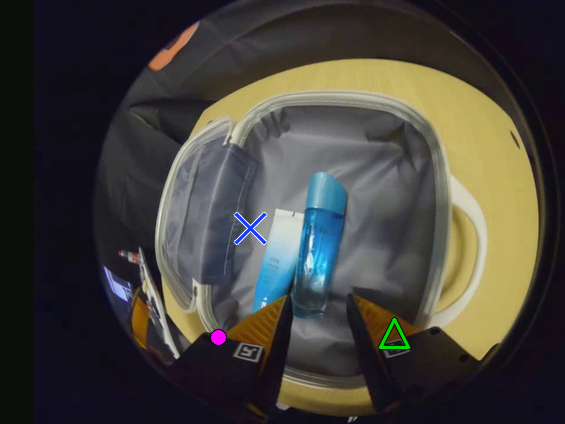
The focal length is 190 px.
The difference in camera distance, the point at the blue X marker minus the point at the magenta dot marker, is 0.181 meters.
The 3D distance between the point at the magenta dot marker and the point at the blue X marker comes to 0.186 meters.
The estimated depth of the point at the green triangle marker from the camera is 0.065 meters.
